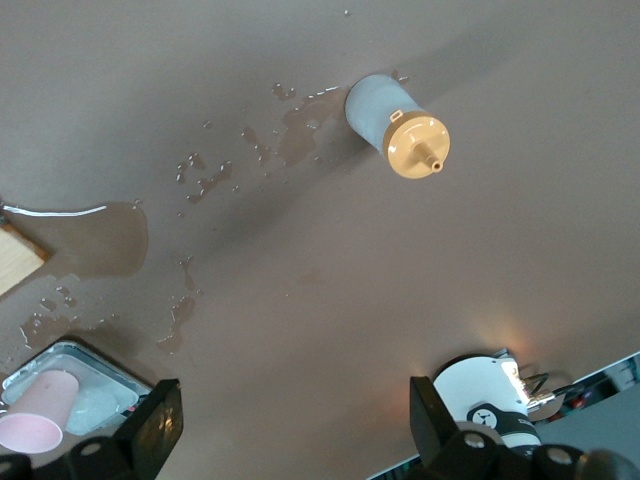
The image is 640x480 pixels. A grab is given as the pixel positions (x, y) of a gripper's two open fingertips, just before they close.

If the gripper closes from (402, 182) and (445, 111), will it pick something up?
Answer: Yes

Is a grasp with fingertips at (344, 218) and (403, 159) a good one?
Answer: No

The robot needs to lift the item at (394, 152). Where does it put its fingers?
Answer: [[379, 172], [442, 104]]

